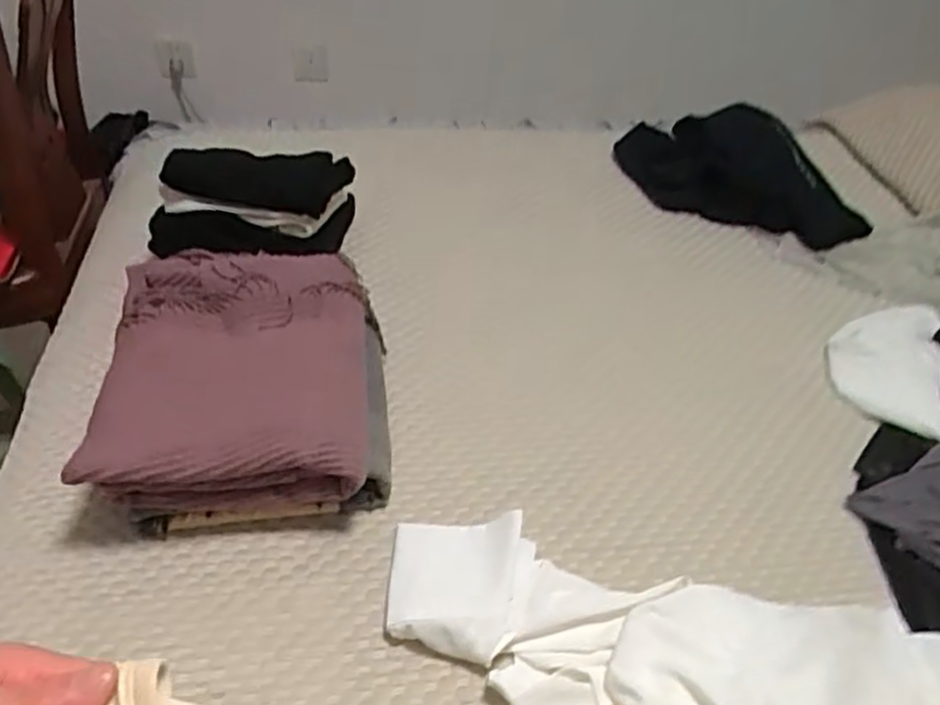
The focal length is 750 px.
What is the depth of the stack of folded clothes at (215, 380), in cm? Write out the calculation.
Edges: (60, 474), (366, 474)
Real span ≈ 30.4 cm
Span in pixels = 366 - 60 = 306 px
Distance from the camera = focal length · real span / span in pixels = 750 · 30.4 / 306 = 74.5 cm
